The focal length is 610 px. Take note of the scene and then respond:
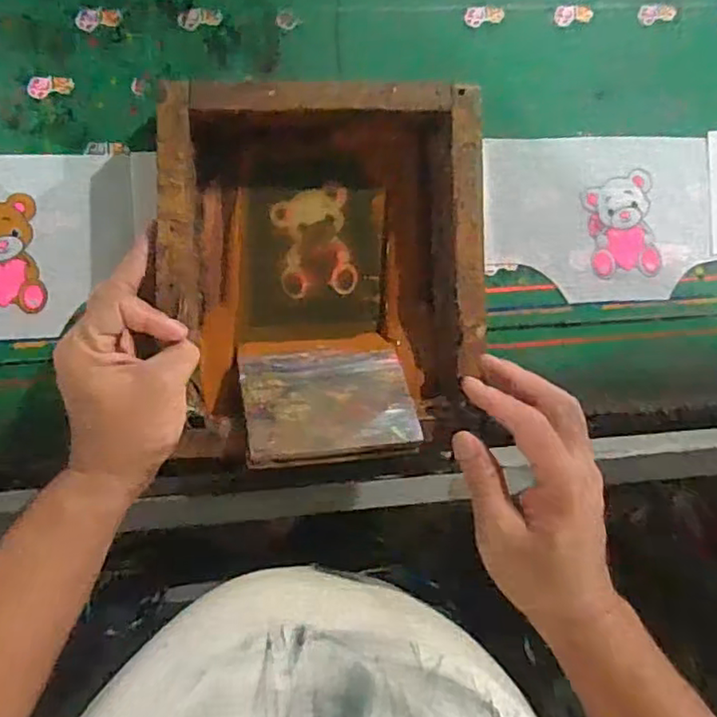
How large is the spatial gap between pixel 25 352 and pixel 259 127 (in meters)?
0.24

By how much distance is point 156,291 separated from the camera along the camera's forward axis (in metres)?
0.41

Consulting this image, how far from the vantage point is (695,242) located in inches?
21.51

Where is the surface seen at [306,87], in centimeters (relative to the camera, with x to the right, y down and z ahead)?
(-3.9, -19.8, 42.3)

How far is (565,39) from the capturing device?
50.7 cm

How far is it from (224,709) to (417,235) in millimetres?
343

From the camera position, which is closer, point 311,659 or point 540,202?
point 311,659

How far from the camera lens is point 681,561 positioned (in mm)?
1657

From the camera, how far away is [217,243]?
17.96 inches

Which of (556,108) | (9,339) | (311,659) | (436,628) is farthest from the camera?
(556,108)

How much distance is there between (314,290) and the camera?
480 millimetres

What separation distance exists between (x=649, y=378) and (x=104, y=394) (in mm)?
525

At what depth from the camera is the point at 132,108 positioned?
444mm

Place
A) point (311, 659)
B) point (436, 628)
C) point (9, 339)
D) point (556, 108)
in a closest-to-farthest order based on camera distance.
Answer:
1. point (311, 659)
2. point (436, 628)
3. point (9, 339)
4. point (556, 108)

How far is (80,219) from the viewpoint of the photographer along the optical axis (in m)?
0.44

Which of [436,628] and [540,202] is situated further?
[540,202]

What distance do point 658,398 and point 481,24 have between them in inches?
15.69

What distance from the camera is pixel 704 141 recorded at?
0.54 metres

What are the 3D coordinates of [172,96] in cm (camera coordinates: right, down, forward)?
(-12.9, -18.3, 39.8)

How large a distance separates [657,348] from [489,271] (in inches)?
8.83

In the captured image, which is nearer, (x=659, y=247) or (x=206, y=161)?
(x=206, y=161)

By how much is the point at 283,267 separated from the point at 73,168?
176 mm

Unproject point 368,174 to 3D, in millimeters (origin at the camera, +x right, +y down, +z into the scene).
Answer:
(6, -149, 478)
